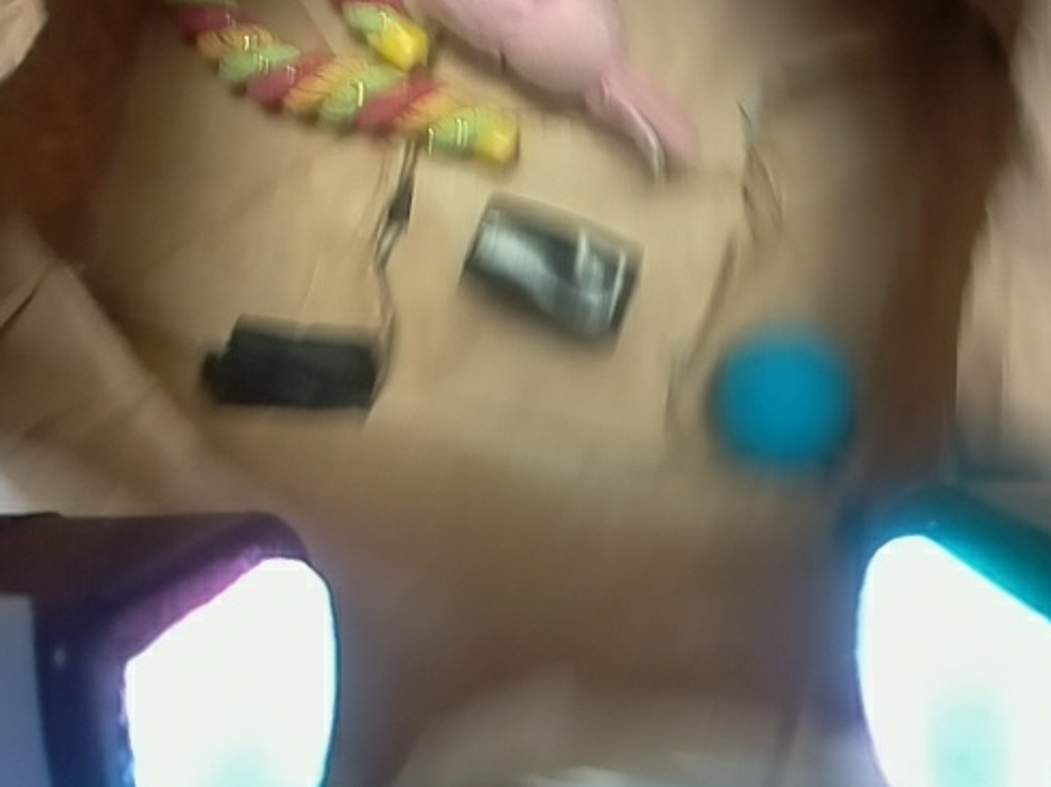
How long would the black box be if I held it up to a ruler? Round it.
5 cm.
Estimate the distance from the camera to the black box. Round it.
22 cm.
How far is the blue ball from me, looking through this camera? Round it.
19 cm.
the black box broader than 1.2 cm
Answer yes or no.
Yes.
